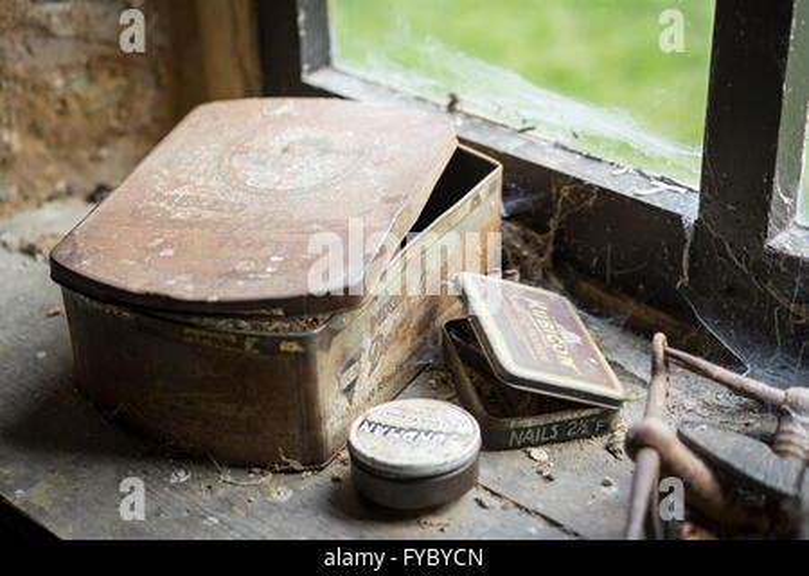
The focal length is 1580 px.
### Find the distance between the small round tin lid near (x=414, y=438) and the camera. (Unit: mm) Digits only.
782

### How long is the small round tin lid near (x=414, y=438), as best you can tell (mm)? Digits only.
64

